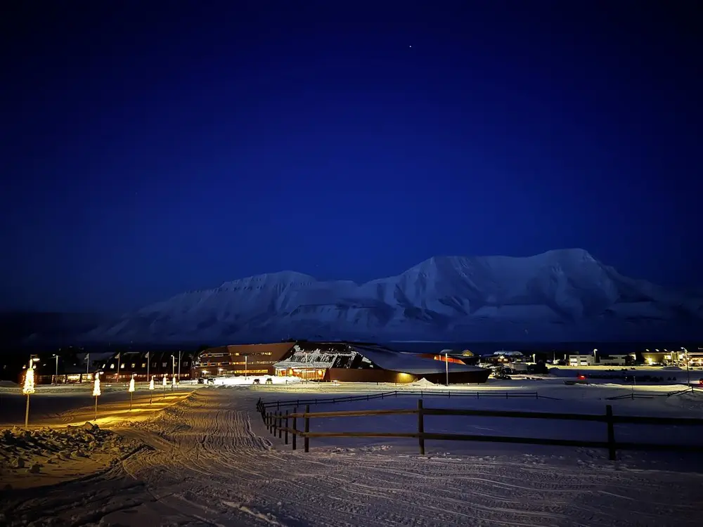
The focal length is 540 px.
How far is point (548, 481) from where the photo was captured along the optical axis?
8.90 metres

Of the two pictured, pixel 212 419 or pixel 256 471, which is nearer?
pixel 256 471

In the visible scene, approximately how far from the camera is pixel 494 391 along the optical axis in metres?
56.7

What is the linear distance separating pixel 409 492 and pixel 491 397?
4122 centimetres

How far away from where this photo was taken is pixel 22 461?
11.2 metres

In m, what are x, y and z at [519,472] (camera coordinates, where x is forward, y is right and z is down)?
(9.66, 3.00, 3.72)

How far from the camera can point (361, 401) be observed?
43031 mm

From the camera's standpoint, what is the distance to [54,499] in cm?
813

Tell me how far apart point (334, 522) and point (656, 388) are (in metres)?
63.4

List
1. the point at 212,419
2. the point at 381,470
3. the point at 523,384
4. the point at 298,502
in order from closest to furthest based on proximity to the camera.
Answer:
1. the point at 298,502
2. the point at 381,470
3. the point at 212,419
4. the point at 523,384

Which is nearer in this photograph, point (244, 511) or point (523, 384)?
point (244, 511)

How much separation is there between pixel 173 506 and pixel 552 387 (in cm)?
5980

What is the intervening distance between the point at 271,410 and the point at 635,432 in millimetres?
20208

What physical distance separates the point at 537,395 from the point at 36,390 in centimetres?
5866

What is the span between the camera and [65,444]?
14164 millimetres

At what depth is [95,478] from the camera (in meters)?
10.2

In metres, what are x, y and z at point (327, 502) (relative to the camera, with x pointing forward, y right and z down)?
(7.88, -0.35, 3.47)

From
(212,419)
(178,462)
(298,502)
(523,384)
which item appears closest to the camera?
(298,502)

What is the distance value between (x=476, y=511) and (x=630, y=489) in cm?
265

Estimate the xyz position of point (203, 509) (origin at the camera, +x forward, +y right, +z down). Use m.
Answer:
(7.66, -2.09, 3.48)

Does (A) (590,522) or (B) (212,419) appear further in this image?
(B) (212,419)

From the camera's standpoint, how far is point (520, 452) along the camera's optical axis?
1343cm

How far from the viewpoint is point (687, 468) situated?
36.6ft
